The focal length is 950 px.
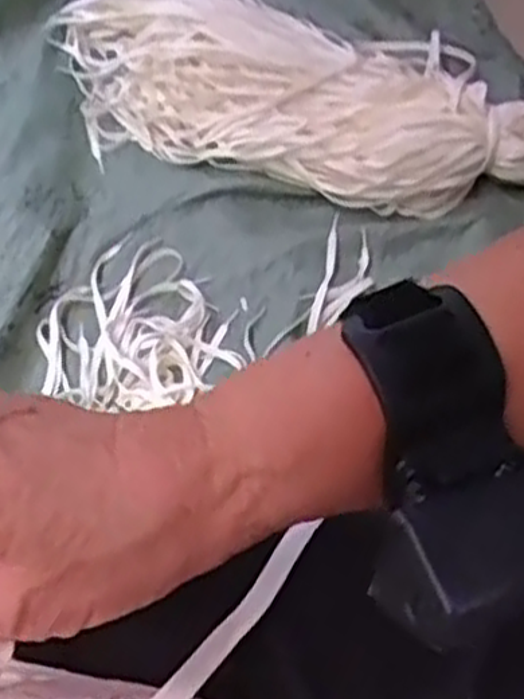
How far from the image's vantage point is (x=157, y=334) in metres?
0.900

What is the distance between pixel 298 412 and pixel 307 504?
26mm

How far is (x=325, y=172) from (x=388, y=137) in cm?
7.2

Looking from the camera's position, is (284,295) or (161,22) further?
(161,22)

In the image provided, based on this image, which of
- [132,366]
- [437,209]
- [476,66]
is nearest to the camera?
[132,366]

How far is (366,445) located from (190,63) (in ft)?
2.740

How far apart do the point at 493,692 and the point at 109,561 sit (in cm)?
15.8

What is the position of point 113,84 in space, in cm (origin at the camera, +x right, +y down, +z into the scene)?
(-15.7, -28.0, 103.3)

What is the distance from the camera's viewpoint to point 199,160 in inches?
39.78

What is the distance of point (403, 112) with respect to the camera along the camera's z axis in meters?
0.987

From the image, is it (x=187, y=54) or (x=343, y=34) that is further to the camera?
(x=343, y=34)

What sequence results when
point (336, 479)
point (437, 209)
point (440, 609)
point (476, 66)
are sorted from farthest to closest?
point (476, 66)
point (437, 209)
point (336, 479)
point (440, 609)

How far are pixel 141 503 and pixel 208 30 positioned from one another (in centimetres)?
85.9

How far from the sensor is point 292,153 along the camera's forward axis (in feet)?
3.228

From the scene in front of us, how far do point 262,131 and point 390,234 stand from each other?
0.173 m

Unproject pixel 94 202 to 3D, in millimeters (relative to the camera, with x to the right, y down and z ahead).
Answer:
(-171, -149, 986)

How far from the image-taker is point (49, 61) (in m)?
1.058

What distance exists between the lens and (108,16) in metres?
1.075

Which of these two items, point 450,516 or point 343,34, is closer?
point 450,516

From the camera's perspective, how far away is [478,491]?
0.249m

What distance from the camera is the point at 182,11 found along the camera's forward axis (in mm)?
1060

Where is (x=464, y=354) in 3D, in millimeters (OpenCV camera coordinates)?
(53, 1, 250)

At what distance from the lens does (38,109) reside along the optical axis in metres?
1.016
